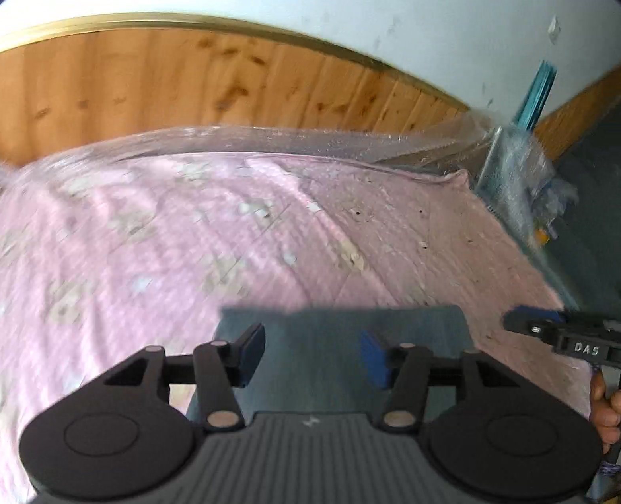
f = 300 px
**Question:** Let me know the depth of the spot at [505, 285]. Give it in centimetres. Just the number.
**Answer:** 51.5

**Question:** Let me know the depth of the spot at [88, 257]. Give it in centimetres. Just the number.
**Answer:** 25.9

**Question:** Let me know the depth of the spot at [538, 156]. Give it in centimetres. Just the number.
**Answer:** 78.6

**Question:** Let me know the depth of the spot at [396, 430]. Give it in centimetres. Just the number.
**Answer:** 5.5

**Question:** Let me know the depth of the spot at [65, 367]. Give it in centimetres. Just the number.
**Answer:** 18.0

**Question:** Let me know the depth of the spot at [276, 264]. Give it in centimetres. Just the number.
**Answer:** 34.5

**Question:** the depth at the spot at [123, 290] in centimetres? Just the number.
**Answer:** 25.4

